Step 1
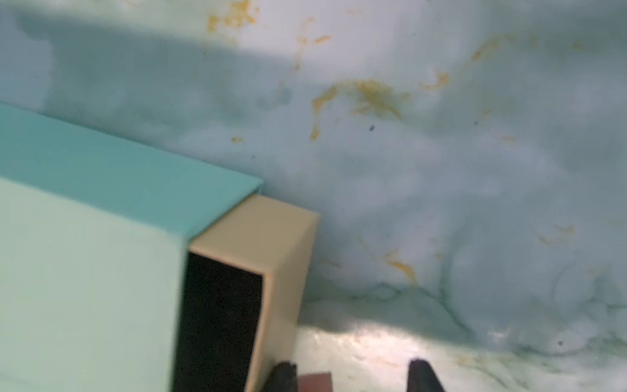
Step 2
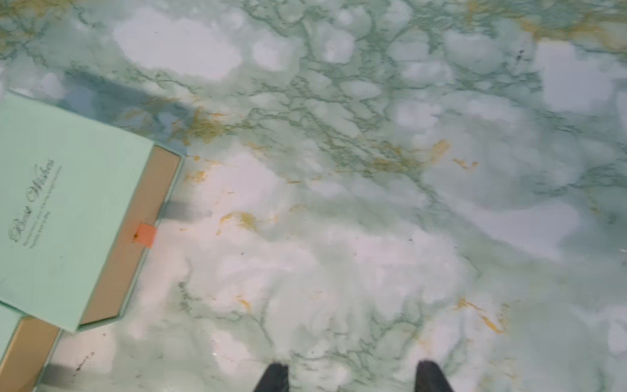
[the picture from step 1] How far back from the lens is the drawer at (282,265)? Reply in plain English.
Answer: 8.3 cm.
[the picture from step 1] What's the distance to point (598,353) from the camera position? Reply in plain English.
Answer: 10.2 cm from the camera.
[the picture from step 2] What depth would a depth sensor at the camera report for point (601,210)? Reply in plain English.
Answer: Its depth is about 21.5 cm.
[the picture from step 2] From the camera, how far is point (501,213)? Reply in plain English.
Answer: Around 22.0 cm.
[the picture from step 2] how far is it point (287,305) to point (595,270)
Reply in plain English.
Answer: 16.6 cm
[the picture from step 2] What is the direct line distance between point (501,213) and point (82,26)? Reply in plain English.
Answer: Somewhere around 28.3 cm.
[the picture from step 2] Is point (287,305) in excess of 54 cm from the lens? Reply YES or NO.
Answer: NO.
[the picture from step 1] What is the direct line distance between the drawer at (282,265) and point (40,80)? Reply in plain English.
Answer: About 8.9 cm apart.
